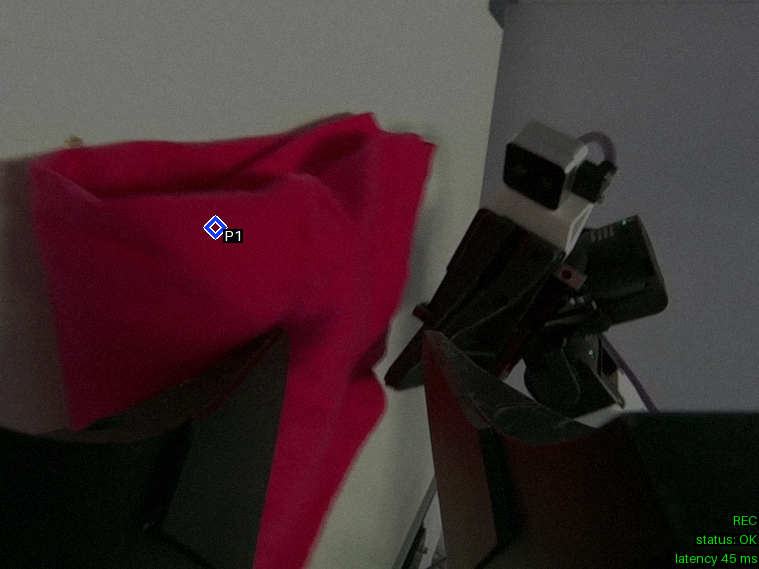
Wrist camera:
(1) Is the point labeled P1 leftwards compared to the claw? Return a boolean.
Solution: true
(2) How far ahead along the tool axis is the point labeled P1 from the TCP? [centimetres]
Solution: 0.7 cm
